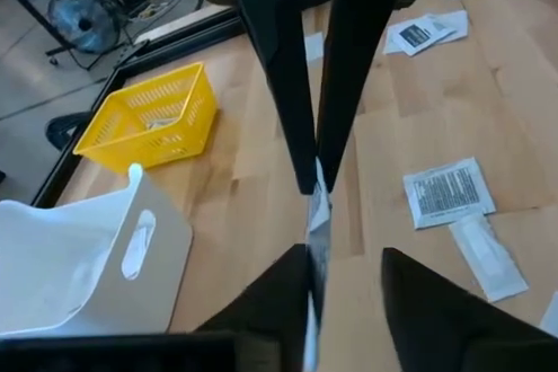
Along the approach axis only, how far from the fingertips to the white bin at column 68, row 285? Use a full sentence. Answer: Moving straight along its axis, the tool tip reaches the level of the white bin at column 68, row 285 after 20.6 cm.
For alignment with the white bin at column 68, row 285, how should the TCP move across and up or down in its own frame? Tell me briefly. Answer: It's 25.3 cm left and 14.6 cm down.
